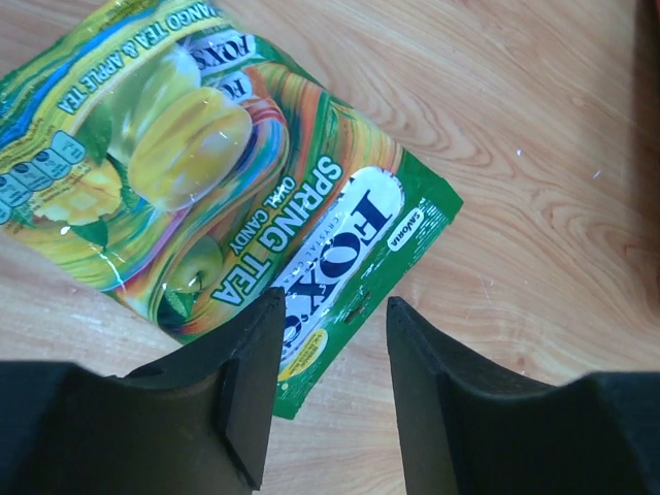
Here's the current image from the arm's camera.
Can you estimate how far the spot at (139, 170) is from the spot at (104, 319)?
1. 45 millimeters
2. 28 millimeters
3. 72 millimeters
3.
From the camera, how far is the spot at (396, 259)?
1. 105 millimeters
2. 190 millimeters
3. 341 millimeters
2.
How far is the spot at (96, 190) away from the spot at (63, 245)?
1. 49 millimeters
2. 23 millimeters
2.
